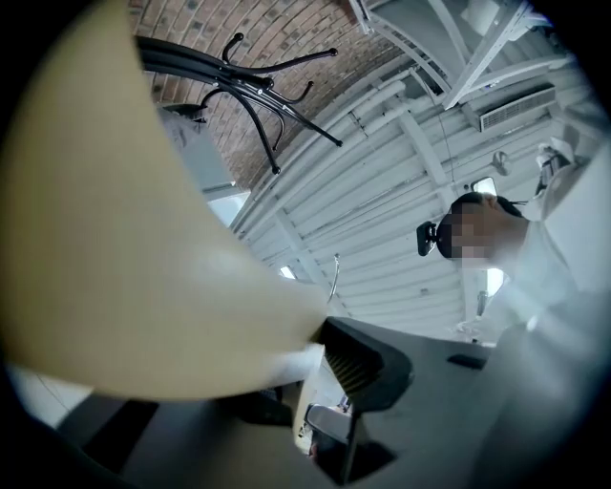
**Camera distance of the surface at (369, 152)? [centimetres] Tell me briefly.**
The camera sees the surface at (369, 152) at a depth of 135.8 centimetres.

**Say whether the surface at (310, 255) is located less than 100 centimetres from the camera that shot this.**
nope

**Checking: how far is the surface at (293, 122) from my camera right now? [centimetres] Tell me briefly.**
Measured from the camera, the surface at (293, 122) is 105.7 centimetres away.

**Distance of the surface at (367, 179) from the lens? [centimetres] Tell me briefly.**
In camera coordinates, the surface at (367, 179) has a depth of 151.0 centimetres.

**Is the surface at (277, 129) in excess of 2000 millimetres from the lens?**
nope

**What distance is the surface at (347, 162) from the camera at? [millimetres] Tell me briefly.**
The surface at (347, 162) sits 1528 millimetres from the camera.

